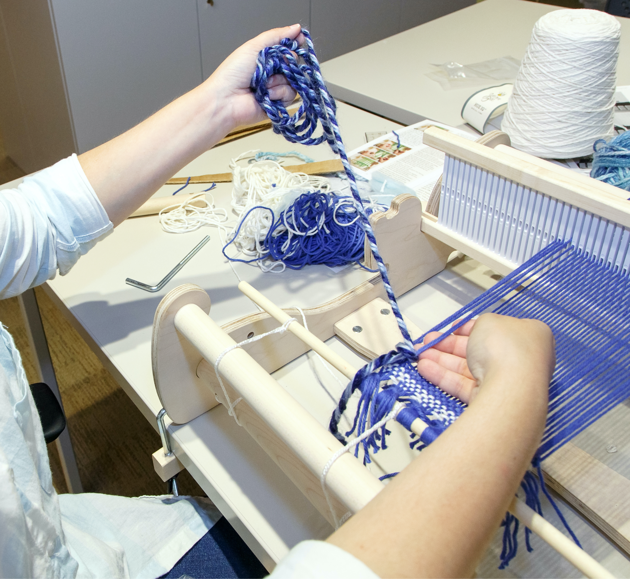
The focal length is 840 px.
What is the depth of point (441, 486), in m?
0.632
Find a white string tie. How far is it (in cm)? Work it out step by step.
Position in the image: (346, 450)
Edge pixels: (327, 503), (397, 402)
Size in the image = √((397 − 327)² + (503 − 402)²) = 123 px
Physical size ≈ 10.9 cm
Depth = focal length × physical size / size in the image = 840 × 10.9 / 123 = 74.4 cm
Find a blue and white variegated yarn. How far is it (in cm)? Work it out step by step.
Position in the image: (306, 128)
Edge pixels: (276, 44), (414, 357)
Size in the image = √((414 − 276)² + (357 − 44)²) = 342 px
Physical size ≈ 39.5 cm
Depth = focal length × physical size / size in the image = 840 × 39.5 / 342 = 97.0 cm
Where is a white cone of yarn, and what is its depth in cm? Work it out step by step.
Position in the image: (565, 85)
Edge pixels: (541, 156), (590, 11)
Size in the image = √((590 − 541)² + (156 − 11)²) = 153 px
Physical size ≈ 22.5 cm
Depth = focal length × physical size / size in the image = 840 × 22.5 / 153 = 123.5 cm
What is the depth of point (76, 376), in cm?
176.3
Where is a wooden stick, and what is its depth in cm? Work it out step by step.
Position in the image: (291, 169)
Edge pixels: (165, 184), (341, 165)
Size in the image = √((341 − 165)² + (184 − 165)²) = 177 px
Physical size ≈ 28.2 cm
Depth = focal length × physical size / size in the image = 840 × 28.2 / 177 = 133.8 cm
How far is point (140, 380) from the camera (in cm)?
98.3
